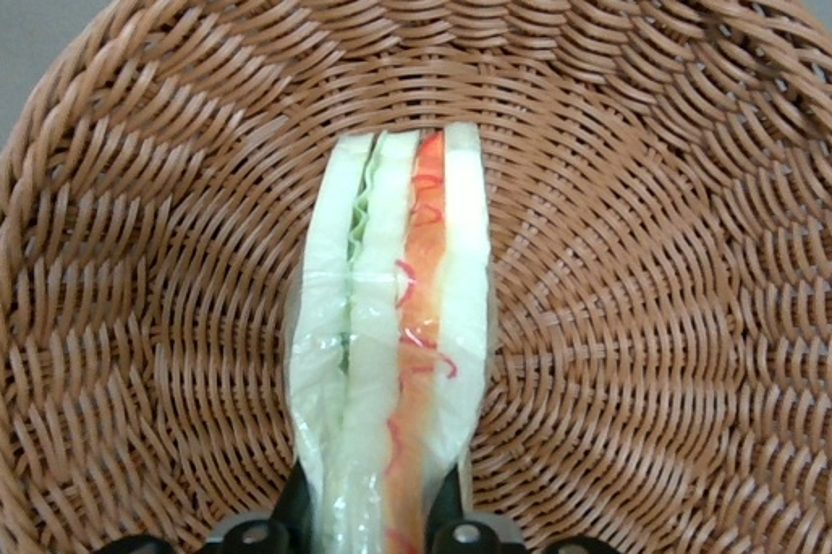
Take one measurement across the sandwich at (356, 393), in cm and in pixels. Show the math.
True span ≈ 4.6 cm
Edge pixels: (287, 393), (484, 393)
Span in pixels = 484 - 287 = 197 px
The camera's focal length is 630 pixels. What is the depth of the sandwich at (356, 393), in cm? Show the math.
Distance = focal length · true span / span in pixels = 630 · 4.6 / 197 = 14.7 cm
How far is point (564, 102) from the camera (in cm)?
21.9
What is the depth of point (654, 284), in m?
0.222
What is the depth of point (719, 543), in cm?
22.0
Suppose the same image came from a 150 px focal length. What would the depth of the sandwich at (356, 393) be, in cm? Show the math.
Distance = focal length · true span / span in pixels = 150 · 4.6 / 197 = 3.5 cm
